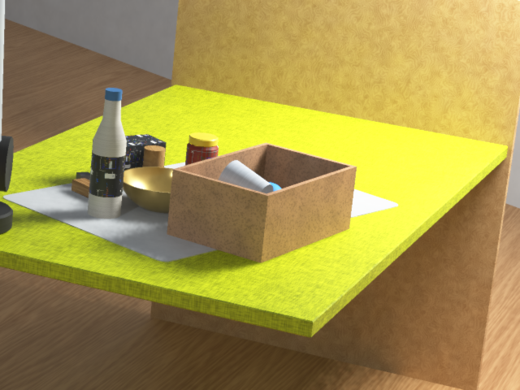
> Tell me the distance from the camera to the spot at pixel 305,2. Use cm.
406
> Give me the depth of the bottle at 108,160. Use cm.
308
> What is the depth value of the spot at pixel 36,71, in cm?
695
> What's the distance to the spot at pixel 329,181 from the camera position, in cm?
310
> camera to the spot at pixel 120,142 distance pls
Use cm.
308
> What's the z-distance of the spot at pixel 198,206 from the camera, in cm?
301
> Assess if the spot at pixel 301,197 is at a larger distance from the camera than the spot at pixel 375,318.
no
